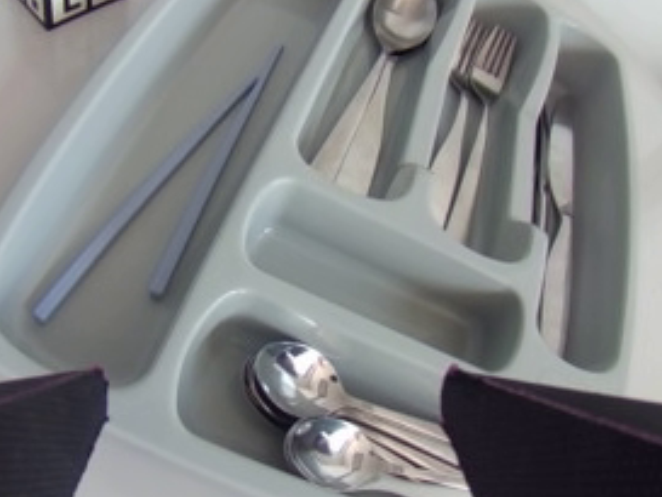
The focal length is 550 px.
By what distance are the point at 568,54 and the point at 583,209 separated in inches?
4.95

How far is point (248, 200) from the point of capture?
214 millimetres

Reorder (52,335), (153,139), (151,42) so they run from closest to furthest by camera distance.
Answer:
(52,335)
(151,42)
(153,139)

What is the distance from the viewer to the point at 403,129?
11.82 inches

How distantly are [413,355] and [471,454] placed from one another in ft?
0.369

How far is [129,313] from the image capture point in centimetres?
22.1

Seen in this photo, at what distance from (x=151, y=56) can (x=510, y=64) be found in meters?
0.253

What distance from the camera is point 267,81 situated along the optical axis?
30.7cm

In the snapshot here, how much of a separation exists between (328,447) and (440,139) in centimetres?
19.3

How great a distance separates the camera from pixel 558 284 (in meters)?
0.307

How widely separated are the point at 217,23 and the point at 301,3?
67 millimetres

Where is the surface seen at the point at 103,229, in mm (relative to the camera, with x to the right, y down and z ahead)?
(-101, -9, 231)

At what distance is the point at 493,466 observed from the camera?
92 mm

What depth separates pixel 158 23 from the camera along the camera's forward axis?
0.238 m

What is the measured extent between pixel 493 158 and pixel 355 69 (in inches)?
3.96

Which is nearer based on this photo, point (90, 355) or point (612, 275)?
point (90, 355)

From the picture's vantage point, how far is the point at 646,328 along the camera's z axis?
321 mm

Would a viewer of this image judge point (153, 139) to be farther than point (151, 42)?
Yes

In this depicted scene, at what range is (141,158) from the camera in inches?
10.14

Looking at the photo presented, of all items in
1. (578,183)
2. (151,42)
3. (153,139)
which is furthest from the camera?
(578,183)

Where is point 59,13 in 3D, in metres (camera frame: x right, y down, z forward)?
(-0.155, -0.138, 0.272)

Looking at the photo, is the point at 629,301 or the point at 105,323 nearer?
the point at 105,323

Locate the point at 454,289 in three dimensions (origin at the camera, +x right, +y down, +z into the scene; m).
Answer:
(0.057, 0.019, 0.248)
